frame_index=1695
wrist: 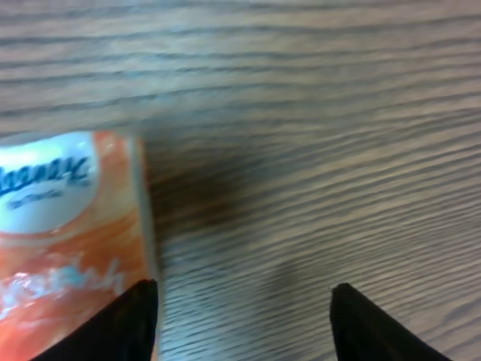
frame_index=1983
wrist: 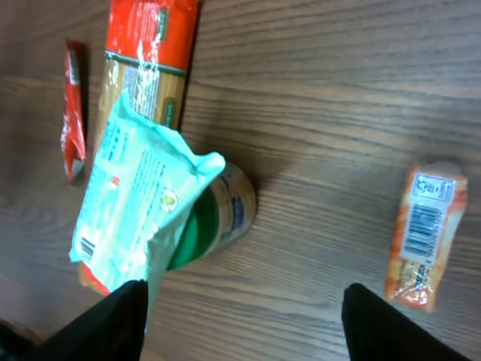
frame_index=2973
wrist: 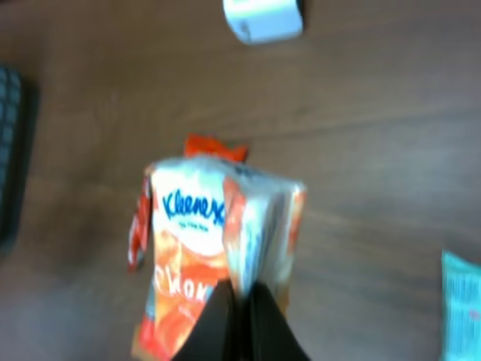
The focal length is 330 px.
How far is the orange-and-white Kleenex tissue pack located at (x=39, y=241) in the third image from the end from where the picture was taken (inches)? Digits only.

3.5

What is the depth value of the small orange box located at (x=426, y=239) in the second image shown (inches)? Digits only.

6.3

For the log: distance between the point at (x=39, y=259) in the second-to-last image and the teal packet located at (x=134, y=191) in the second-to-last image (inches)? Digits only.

13.4

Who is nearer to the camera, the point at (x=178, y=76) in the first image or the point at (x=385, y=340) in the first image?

point at (x=385, y=340) in the first image

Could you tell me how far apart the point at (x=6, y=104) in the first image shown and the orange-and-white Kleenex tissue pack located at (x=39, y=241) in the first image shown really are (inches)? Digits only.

2.0

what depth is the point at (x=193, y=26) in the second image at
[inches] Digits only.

10.4

